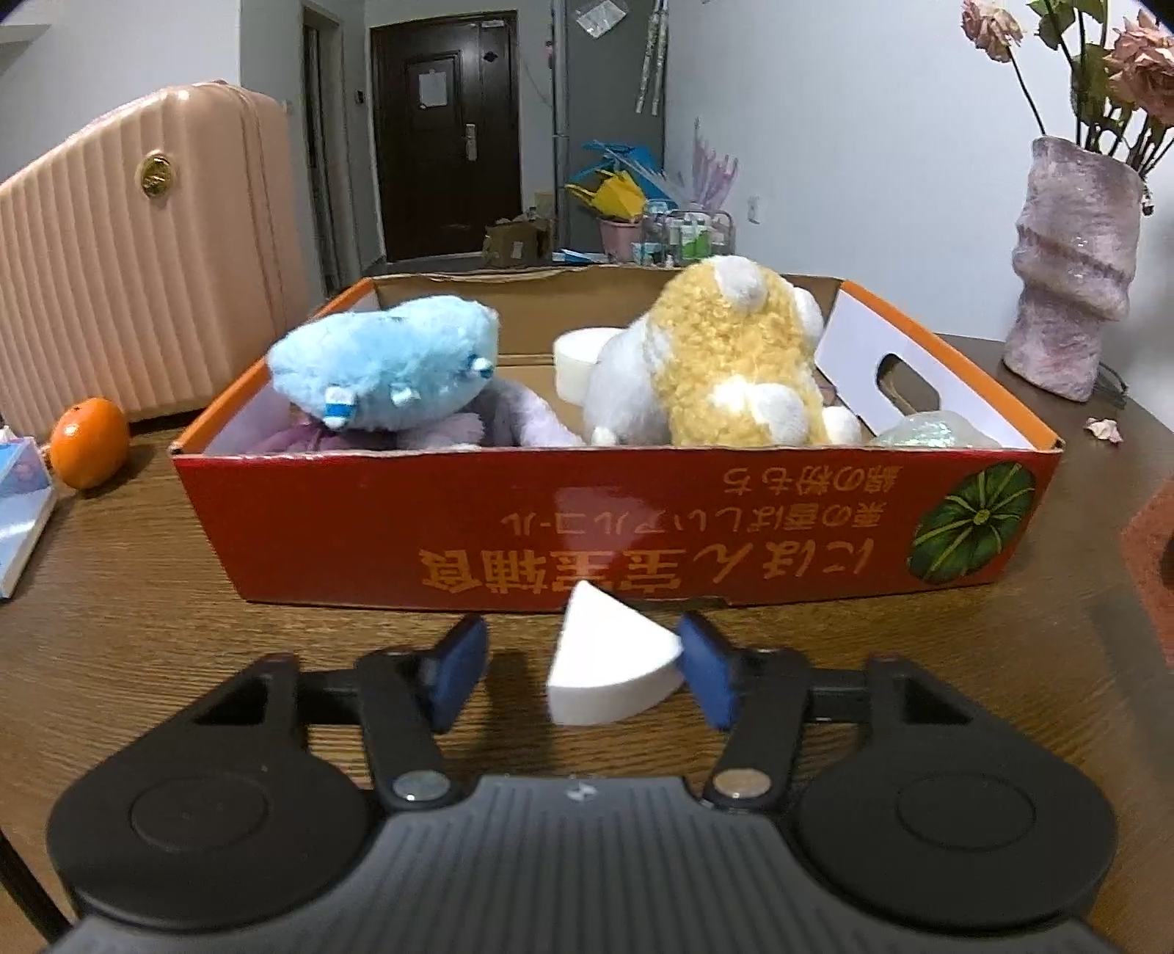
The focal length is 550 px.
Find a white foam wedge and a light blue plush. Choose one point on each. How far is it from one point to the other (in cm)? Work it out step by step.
White foam wedge: pixel (613, 667), depth ~ 14.6 cm
Light blue plush: pixel (397, 369), depth ~ 16.4 cm
Difference in the image plane ~ 11.0 cm
Depth difference = 16.4 - 14.6 = 1.8 cm
Total distance = sqrt(difference in the image plane**2 + depth difference**2) = sqrt(11.0**2 + 1.8**2) = 11.1 cm
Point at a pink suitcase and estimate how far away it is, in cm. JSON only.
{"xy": [152, 273], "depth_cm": 24.9}
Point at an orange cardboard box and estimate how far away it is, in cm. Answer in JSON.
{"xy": [499, 528], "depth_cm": 16.2}
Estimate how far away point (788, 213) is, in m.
1.316
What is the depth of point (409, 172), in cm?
375.7
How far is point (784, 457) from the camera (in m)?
0.146
